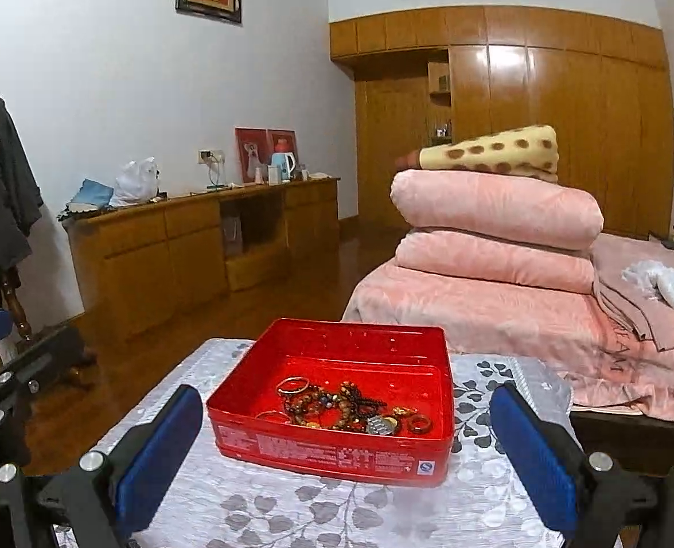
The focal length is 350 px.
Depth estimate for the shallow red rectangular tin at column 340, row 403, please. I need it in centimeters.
Around 41cm.
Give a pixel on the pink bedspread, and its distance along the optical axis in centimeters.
column 518, row 317, 78cm
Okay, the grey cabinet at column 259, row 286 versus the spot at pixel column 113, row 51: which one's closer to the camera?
No grey cabinet visible.
